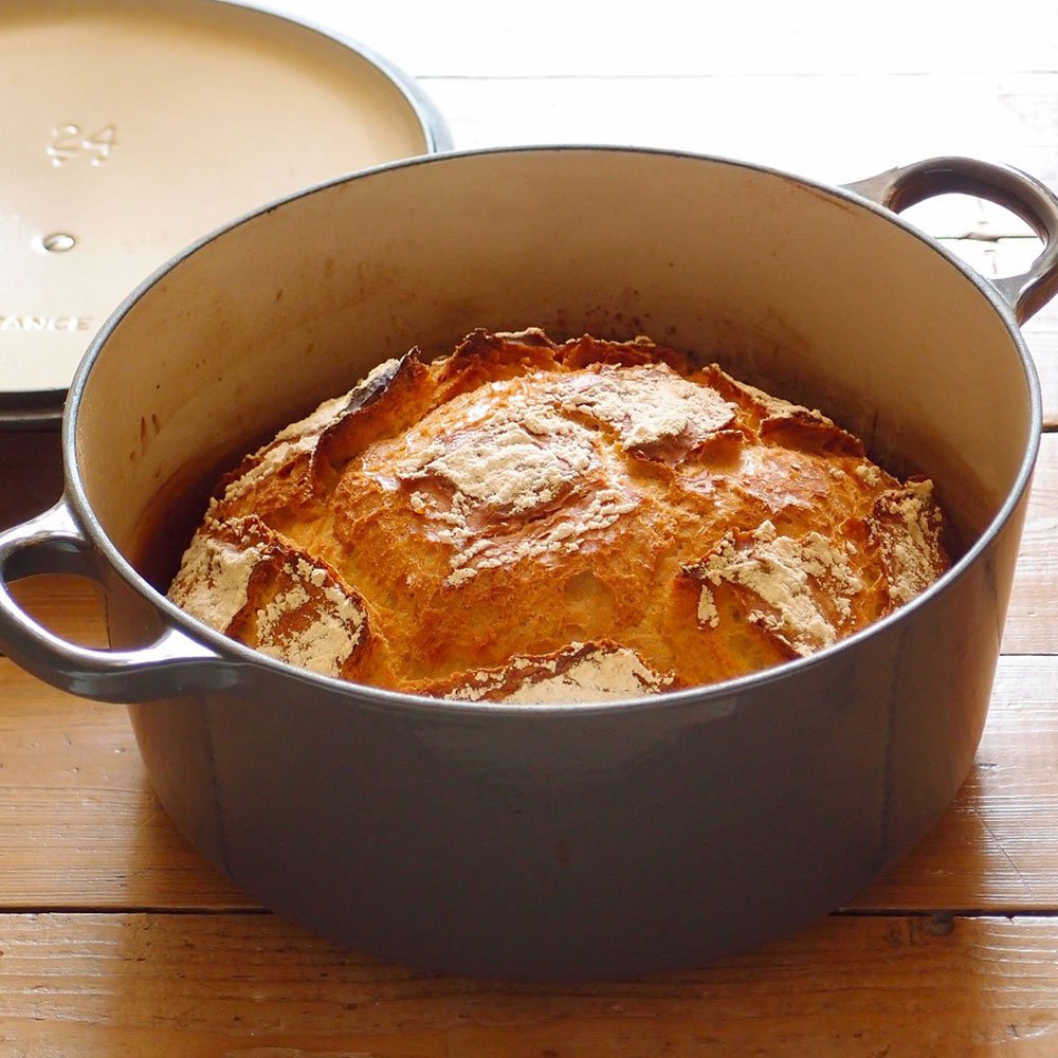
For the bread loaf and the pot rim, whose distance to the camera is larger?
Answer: That's the bread loaf.
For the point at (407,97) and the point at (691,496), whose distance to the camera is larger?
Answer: That's the point at (407,97).
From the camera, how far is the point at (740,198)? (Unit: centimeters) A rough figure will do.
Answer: About 71 centimetres from the camera.
